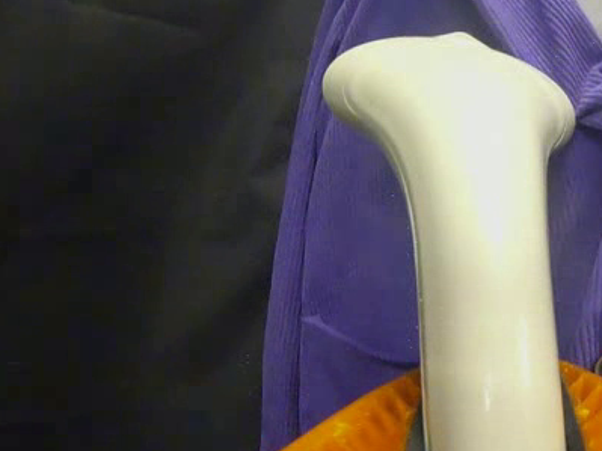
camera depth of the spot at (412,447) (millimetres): 97
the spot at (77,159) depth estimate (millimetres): 691
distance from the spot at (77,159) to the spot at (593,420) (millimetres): 740
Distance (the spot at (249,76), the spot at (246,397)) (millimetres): 665
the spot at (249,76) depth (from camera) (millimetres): 885
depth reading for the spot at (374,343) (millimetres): 252
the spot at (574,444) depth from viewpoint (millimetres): 84
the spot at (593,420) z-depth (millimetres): 91
